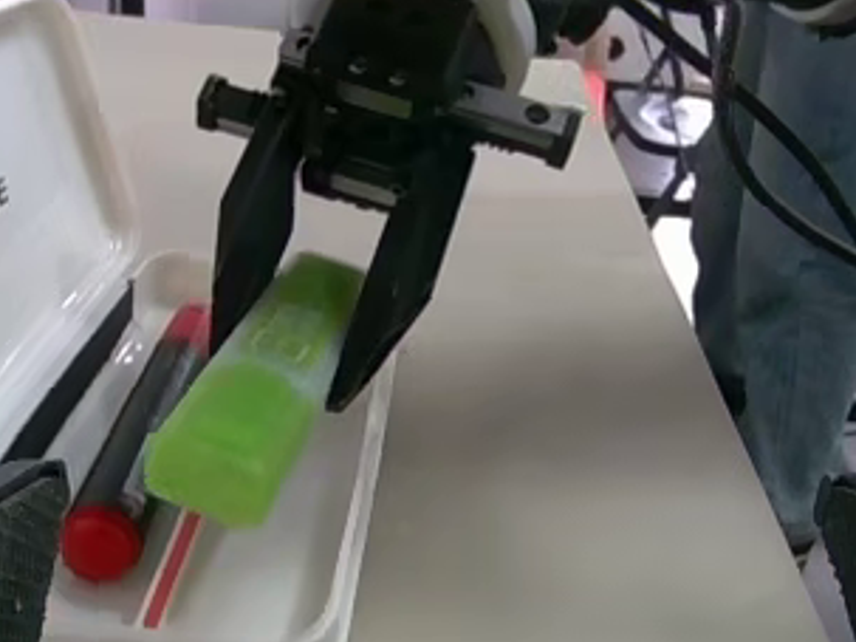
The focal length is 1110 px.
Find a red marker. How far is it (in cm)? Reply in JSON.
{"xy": [108, 518], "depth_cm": 23.2}
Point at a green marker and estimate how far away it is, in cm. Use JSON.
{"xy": [230, 445], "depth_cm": 21.6}
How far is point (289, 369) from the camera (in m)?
0.241
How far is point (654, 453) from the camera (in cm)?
30.2
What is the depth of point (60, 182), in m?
0.329
